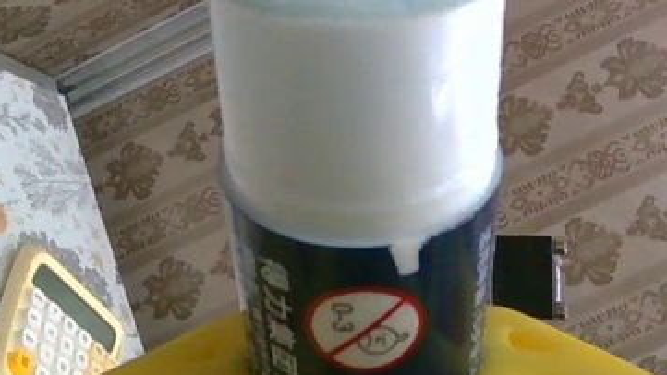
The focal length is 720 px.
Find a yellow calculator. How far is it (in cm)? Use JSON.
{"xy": [54, 337], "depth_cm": 53.0}
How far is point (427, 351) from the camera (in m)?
0.064
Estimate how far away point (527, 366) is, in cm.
7.6
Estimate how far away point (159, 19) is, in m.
0.815
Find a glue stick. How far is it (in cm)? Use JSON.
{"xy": [357, 0], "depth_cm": 5.1}
